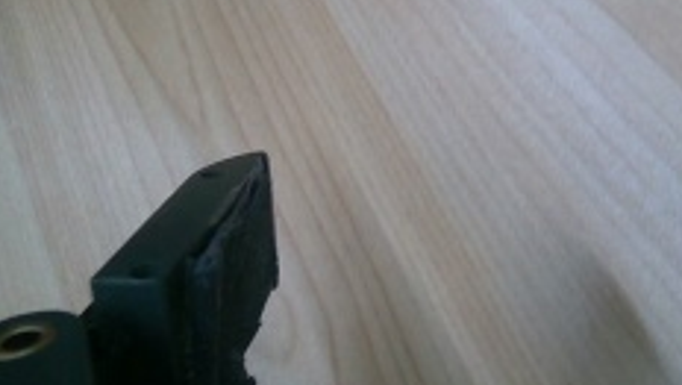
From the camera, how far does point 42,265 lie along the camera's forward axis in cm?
14.1

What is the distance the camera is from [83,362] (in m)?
0.063

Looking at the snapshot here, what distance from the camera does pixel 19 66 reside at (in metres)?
0.161

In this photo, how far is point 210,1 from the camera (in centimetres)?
15.7

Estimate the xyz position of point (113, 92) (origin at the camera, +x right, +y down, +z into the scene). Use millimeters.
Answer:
(-51, -23, 153)

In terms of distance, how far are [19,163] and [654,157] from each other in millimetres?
137

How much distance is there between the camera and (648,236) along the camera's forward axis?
0.120 m

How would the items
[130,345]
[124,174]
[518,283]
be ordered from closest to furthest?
[130,345]
[518,283]
[124,174]

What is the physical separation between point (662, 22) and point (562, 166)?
4.4 cm

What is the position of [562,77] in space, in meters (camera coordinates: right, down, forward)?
(0.049, -0.025, 0.134)

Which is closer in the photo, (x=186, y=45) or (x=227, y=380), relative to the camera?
(x=227, y=380)

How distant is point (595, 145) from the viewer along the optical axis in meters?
0.128

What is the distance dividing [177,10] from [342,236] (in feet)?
0.235

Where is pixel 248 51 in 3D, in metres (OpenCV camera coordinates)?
(-0.021, -0.033, 0.150)

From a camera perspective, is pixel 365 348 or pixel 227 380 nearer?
pixel 227 380

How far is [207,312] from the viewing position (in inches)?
2.83

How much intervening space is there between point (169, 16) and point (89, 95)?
0.026m

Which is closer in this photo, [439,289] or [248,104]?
[439,289]

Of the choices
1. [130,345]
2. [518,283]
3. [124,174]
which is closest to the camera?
[130,345]

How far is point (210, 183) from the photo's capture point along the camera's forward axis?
8.7cm

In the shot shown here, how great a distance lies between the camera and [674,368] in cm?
11.1

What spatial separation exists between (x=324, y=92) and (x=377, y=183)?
0.025 metres

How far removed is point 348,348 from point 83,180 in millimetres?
69
